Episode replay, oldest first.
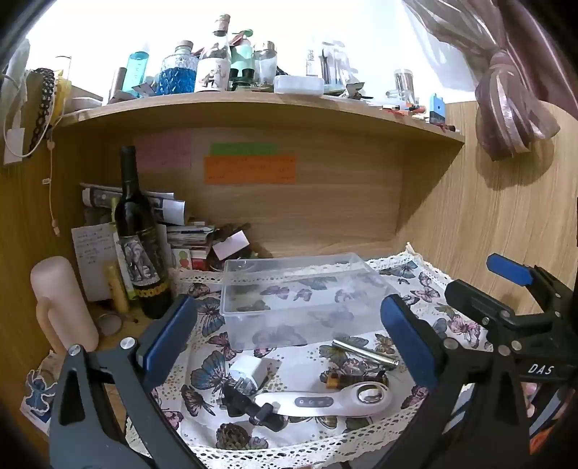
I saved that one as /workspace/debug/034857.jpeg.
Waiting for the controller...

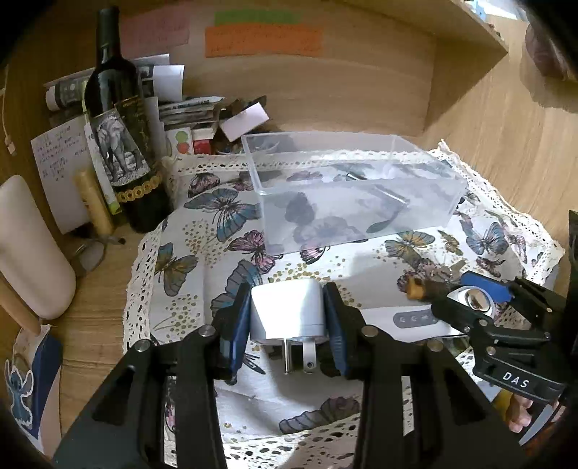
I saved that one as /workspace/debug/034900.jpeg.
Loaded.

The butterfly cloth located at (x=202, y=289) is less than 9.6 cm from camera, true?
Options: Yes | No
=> No
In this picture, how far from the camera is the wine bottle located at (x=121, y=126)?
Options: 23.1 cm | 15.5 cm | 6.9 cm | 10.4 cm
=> 15.5 cm
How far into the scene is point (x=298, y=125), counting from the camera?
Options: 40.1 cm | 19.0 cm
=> 40.1 cm
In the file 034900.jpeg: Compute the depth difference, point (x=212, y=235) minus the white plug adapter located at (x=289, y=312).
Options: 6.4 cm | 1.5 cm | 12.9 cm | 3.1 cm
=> 12.9 cm
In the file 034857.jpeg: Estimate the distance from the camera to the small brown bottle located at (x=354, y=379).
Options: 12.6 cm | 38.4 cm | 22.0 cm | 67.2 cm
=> 22.0 cm
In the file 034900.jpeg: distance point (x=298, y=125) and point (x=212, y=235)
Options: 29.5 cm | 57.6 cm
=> 29.5 cm
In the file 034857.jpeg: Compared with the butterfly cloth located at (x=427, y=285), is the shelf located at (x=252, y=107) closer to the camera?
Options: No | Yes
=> Yes
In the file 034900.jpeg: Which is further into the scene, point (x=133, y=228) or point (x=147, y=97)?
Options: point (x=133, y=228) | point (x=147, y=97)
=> point (x=133, y=228)
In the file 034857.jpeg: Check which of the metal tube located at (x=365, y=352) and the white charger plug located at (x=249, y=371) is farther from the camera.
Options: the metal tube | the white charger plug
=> the metal tube
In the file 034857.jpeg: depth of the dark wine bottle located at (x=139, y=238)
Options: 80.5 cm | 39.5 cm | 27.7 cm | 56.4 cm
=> 27.7 cm
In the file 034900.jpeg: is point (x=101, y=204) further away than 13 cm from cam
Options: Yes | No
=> Yes
